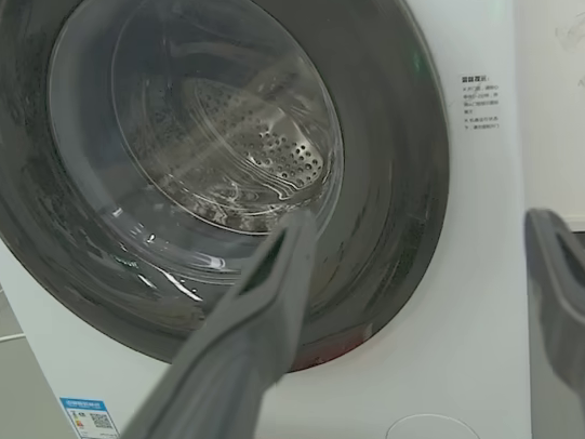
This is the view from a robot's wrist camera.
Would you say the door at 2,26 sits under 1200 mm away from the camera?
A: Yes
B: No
A
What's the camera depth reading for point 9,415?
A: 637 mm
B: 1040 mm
B
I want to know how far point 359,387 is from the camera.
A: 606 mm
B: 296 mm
A
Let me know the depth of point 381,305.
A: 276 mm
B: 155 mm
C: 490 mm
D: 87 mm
C
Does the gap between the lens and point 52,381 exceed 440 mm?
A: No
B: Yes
B
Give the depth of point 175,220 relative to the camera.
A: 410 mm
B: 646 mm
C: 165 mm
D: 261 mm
B
